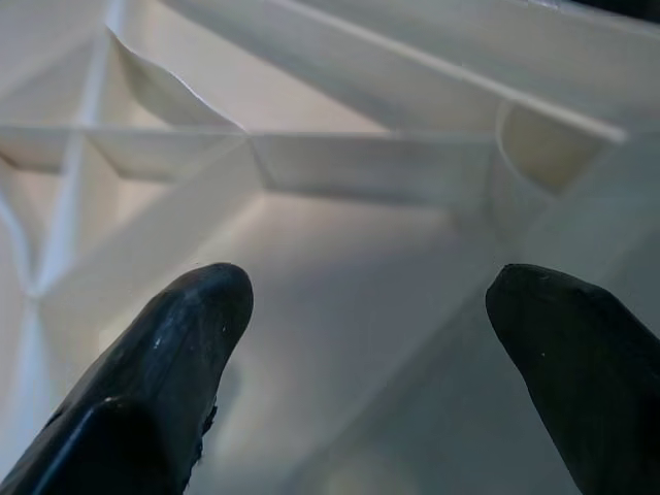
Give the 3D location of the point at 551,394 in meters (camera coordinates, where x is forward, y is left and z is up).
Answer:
(0.080, -0.041, -0.028)

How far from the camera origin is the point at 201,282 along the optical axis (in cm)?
8.1

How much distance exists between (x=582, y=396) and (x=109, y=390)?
2.91 inches

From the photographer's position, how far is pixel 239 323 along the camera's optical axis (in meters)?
0.097

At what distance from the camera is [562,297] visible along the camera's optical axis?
2.96 inches

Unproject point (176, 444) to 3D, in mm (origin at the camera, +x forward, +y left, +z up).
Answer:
(65, 25, -31)

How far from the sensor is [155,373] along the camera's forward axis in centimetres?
6.0

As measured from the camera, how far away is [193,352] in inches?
2.76

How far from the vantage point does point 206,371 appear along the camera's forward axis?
7.7 cm

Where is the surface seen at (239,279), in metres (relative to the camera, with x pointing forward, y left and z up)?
(0.095, 0.022, -0.007)

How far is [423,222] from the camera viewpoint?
137mm

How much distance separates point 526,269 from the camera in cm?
8.9

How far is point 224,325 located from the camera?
0.087 metres

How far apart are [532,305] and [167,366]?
0.068 meters
